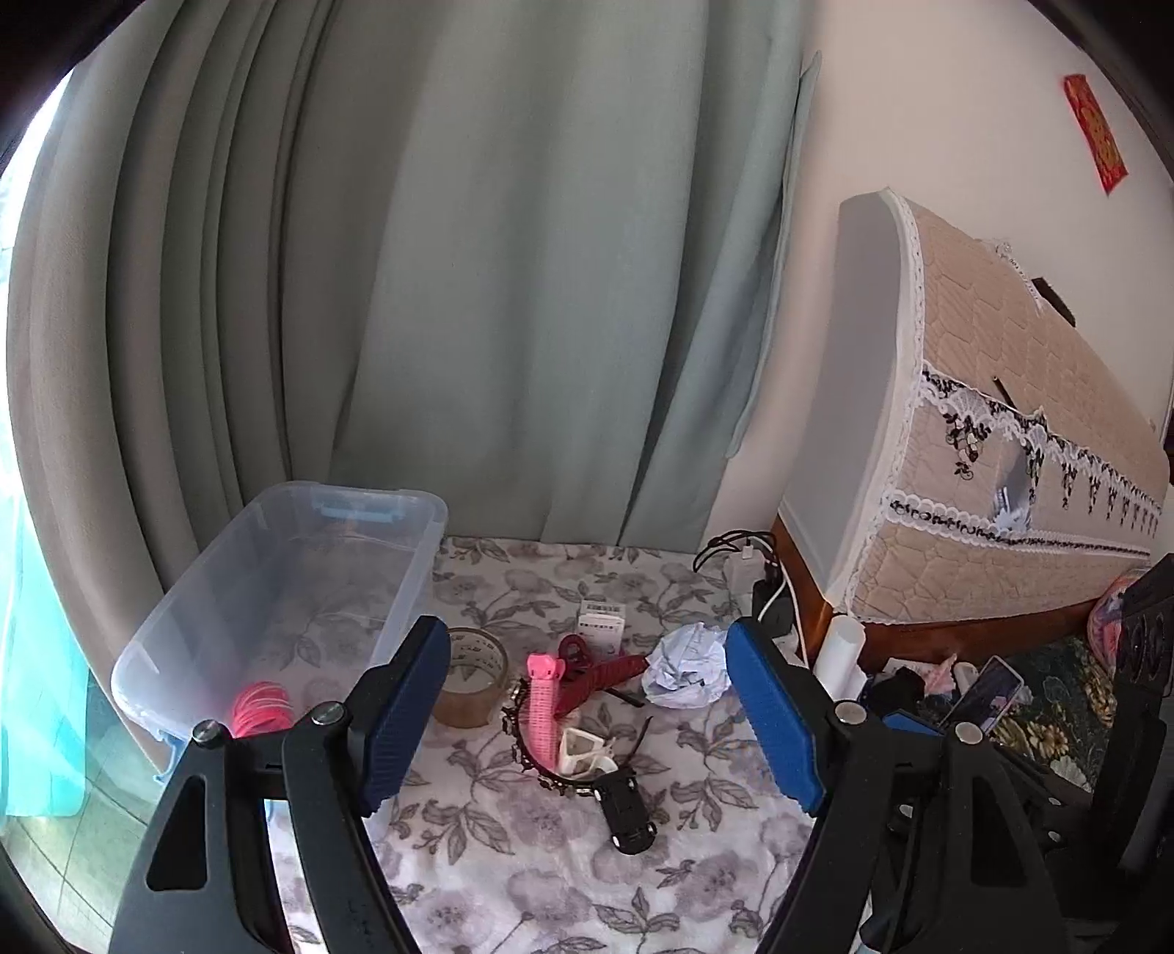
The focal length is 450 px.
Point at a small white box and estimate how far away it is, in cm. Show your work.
Location: (602, 624)
Edges: (577, 626), (623, 631)
Apparent size = √((623 - 577)² + (631 - 626)²) = 46 px
Physical size ≈ 4.5 cm
Depth = focal length × physical size / apparent size = 450 × 4.5 / 46 = 44.0 cm
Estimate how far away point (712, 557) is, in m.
0.664
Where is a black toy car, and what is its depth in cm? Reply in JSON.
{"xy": [628, 808], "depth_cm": 29.3}
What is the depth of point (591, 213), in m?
0.391
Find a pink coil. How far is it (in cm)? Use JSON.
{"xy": [261, 709], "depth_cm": 27.9}
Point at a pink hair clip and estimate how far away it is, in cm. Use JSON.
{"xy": [547, 705], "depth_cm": 35.4}
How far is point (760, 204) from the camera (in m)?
0.369
